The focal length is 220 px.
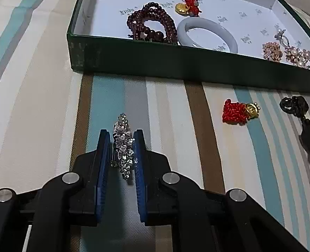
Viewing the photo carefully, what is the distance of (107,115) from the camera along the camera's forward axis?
144mm

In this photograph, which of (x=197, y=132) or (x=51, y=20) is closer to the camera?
(x=197, y=132)

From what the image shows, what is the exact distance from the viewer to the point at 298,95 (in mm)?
213

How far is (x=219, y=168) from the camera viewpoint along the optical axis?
0.14 m

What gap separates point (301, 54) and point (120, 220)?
0.949 feet

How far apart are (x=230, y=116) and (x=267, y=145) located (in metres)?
0.04

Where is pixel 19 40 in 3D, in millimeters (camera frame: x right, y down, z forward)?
(-123, -74, 157)

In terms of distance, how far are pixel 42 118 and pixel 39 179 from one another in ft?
0.14

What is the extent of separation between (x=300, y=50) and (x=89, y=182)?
0.35m

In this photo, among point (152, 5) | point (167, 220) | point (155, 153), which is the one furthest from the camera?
point (152, 5)

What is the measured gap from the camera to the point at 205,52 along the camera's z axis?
0.491 ft

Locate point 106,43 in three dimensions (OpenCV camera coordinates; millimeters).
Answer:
(-31, -55, 134)

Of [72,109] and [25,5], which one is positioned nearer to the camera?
[72,109]

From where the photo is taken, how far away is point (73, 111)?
13.9 centimetres

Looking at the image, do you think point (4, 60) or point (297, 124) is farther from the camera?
point (297, 124)

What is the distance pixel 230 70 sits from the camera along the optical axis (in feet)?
0.56

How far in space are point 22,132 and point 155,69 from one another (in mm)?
107

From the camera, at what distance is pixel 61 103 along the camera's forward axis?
0.458 feet

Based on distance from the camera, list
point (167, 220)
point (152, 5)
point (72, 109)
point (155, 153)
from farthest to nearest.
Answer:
point (152, 5), point (72, 109), point (155, 153), point (167, 220)

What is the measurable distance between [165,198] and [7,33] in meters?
0.20

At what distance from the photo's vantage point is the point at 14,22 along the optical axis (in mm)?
166

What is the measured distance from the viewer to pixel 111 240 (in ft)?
0.35

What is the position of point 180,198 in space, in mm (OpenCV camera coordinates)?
(9, 25, 71)
